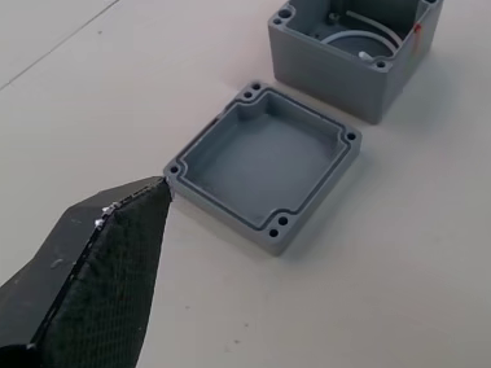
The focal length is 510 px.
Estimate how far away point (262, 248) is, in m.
0.242
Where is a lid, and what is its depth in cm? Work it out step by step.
Location: (262, 167)
Opposite edges: (206, 126), (325, 199)
Span in pixels = sqrt((325 - 206)**2 + (199 - 126)**2) = 140 px
Physical span ~ 7.3 cm
Depth = focal length * physical span / span in pixels = 510 * 7.3 / 140 = 26.6 cm
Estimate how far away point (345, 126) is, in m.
0.267
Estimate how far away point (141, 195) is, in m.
0.087
